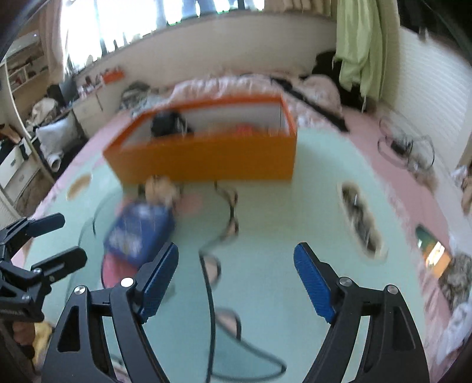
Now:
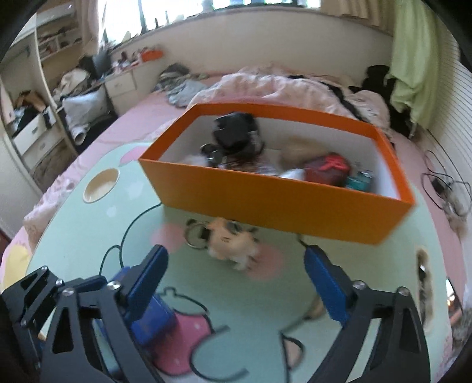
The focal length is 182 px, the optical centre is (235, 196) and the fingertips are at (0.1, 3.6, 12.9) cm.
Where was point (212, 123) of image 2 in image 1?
[151, 121]
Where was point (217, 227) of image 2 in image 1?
[149, 183]
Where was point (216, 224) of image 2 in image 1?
[148, 180]
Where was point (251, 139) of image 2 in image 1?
[175, 124]
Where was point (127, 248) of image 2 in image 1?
[98, 221]
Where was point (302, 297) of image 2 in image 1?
[217, 223]
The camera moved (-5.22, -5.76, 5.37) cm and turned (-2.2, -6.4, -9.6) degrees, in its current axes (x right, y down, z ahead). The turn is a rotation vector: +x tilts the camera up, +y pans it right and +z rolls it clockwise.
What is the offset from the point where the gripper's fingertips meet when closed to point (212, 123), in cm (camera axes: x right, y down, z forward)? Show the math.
Match in image 1: (151, 121)
Lens distortion: too large to triangulate
Estimated depth ≈ 21.8 cm
Right of the camera ≈ -3.0 cm
Down from the camera ≈ -9.3 cm
Offset = (right, down, depth) − fingertips = (-3.0, -9.3, 21.8) − (0.1, 3.6, 12.9) = (-3.1, -12.9, 8.9) cm
If I closed now, would that point be between the fingertips? no
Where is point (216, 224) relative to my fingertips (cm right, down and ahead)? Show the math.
Match in image 1: (148, 180)
Lens distortion: small
Without the rotation = (148, 180) rotated by (2.2, 6.4, 9.6) degrees = (176, 162)
Parallax in y = 162 − 224 = -62 px
Pixels from centre = 162 − 196 = -34 px
Depth = (focal length × move down − pixels from centre × move ahead) / parallax = (182 × (-5.76) − (-34) × 5.37) / (-62) = (-1048.32 − (-182.58)) / (-62) = -865.74 / (-62) = 14.0 cm
Right of the camera = (x − centre x) × depth / focal length = (216 − 235) × 14.0 / 182 = -1.5 cm
Down from the camera = (y − centre y) × depth / focal length = (224 − 196) × 14.0 / 182 = 2.2 cm
Offset = (right, down, depth) − fingertips = (-1.5, 2.2, 14.0) − (0.1, 3.6, 12.9) = (-1.6, -1.4, 1.1) cm
If I closed now, would that point be between the fingertips? maybe
